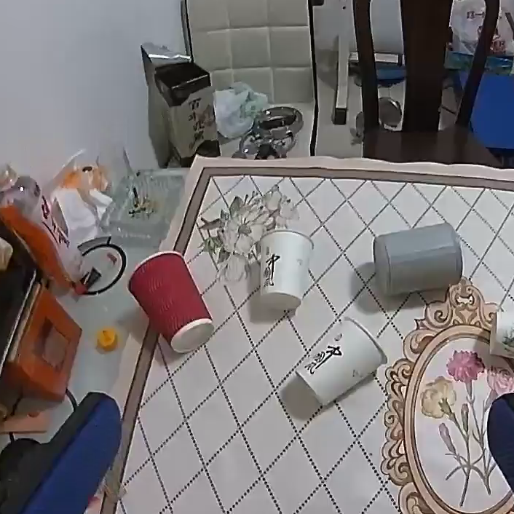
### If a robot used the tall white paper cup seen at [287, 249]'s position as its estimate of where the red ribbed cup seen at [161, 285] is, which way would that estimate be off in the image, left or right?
Right.

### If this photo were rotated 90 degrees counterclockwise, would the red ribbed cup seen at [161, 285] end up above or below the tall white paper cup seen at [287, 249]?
Below.

